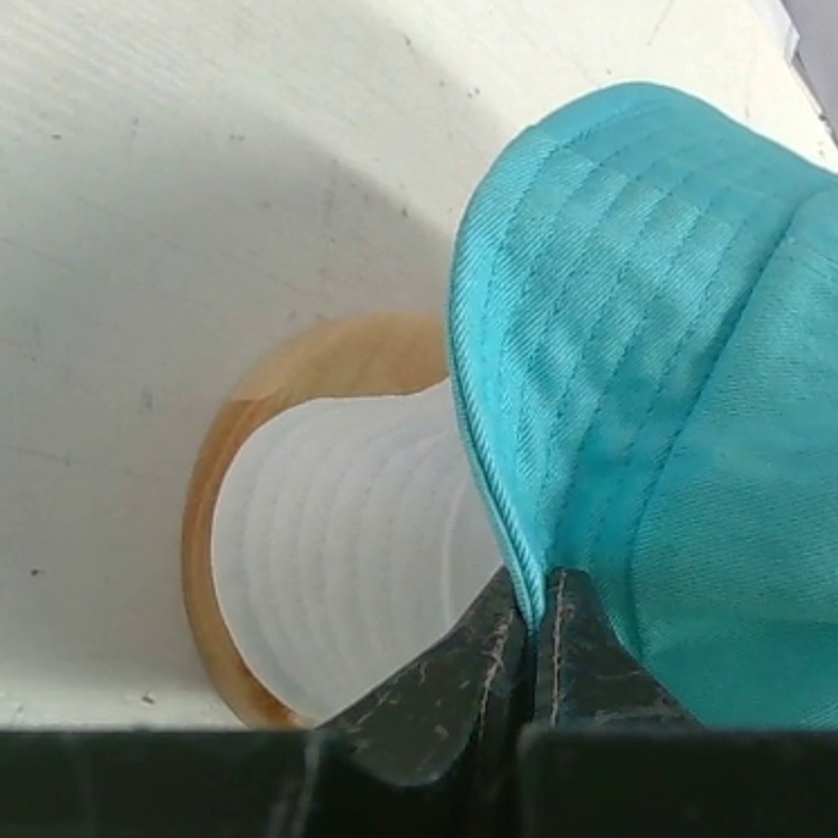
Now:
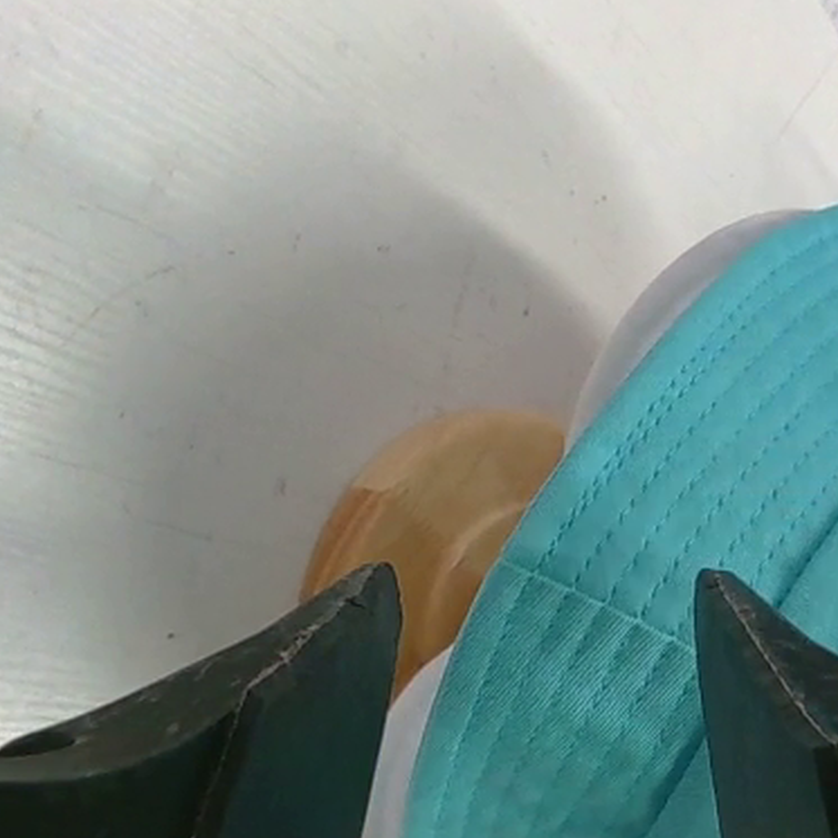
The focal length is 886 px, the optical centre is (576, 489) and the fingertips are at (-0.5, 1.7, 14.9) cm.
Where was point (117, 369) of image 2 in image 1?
out of view
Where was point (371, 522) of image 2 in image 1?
[254, 433]
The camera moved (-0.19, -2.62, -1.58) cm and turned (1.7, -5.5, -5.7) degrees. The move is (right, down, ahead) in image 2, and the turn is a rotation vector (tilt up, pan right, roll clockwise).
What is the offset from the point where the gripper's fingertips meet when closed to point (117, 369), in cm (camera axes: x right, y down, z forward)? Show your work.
Same point in image 1: out of view, so can't triangulate
Depth by eye: about 22.9 cm
Right of the camera = (x - centre x) * depth / focal length = (117 - 576) * 22.9 / 886 = -11.9 cm
Down from the camera = (y - centre y) * depth / focal length = (369 - 489) * 22.9 / 886 = -3.1 cm
From the fingertips = (right, down, depth) - fingertips = (-11.9, -3.1, 22.9) - (-0.5, 1.7, 14.9) = (-11.4, -4.8, 8.0) cm
Between the fingers? no
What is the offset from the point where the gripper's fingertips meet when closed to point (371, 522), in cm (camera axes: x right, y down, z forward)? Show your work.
Same point in image 1: (254, 433)
Lens distortion: small
With the camera's turn undone = (254, 433) rotated by (-1.7, 5.5, 5.7) degrees = (353, 434)
Parallax in y = 434 - 522 = -88 px
Pixels from centre = 434 - 489 = -55 px
Depth = (focal length * move down - pixels from centre * move ahead) / parallax = (886 * (-2.62) - (-55) * (-1.58)) / (-88) = (-2321.32 - 86.9) / (-88) = -2408.22 / (-88) = 27.4 cm
Right of the camera = (x - centre x) * depth / focal length = (371 - 576) * 27.4 / 886 = -6.3 cm
Down from the camera = (y - centre y) * depth / focal length = (522 - 489) * 27.4 / 886 = 1.0 cm
From the fingertips = (right, down, depth) - fingertips = (-6.3, 1.0, 27.4) - (-0.5, 1.7, 14.9) = (-5.8, -0.7, 12.5) cm
Between the fingers? no
